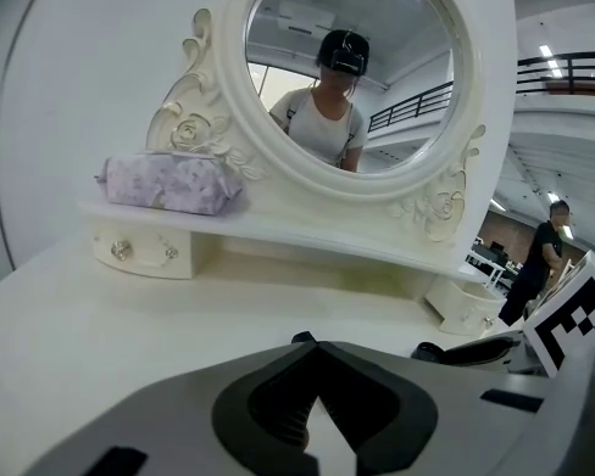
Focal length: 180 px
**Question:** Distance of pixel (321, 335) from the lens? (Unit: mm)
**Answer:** 192 millimeters

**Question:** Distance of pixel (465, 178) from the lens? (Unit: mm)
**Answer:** 312 millimeters

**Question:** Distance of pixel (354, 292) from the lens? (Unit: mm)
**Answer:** 291 millimeters

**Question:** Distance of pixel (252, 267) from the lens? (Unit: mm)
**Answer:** 298 millimeters

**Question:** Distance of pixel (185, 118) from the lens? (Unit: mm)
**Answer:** 238 millimeters

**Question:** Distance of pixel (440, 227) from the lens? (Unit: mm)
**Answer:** 348 millimeters

